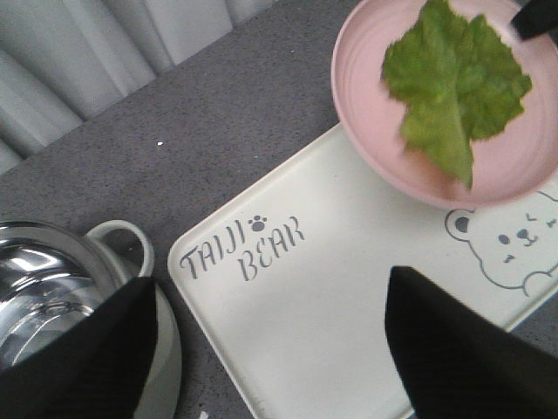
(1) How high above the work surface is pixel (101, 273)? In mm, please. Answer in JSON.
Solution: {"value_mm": 131}
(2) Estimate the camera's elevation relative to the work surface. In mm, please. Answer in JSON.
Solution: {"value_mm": 433}
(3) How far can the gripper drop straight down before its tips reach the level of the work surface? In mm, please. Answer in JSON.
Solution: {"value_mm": 314}
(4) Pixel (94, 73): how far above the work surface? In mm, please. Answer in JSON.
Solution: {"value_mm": 51}
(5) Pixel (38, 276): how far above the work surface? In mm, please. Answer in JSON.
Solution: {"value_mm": 63}
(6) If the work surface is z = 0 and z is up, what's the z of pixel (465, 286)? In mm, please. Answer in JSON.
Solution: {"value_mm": 0}
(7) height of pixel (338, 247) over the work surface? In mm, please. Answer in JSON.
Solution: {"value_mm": 0}
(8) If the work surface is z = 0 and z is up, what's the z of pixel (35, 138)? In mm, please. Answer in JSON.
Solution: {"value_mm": 16}
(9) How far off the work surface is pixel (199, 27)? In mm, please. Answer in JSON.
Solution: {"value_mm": 36}
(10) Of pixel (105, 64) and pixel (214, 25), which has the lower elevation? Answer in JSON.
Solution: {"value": "pixel (214, 25)"}
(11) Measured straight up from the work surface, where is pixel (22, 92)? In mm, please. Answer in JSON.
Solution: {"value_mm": 88}
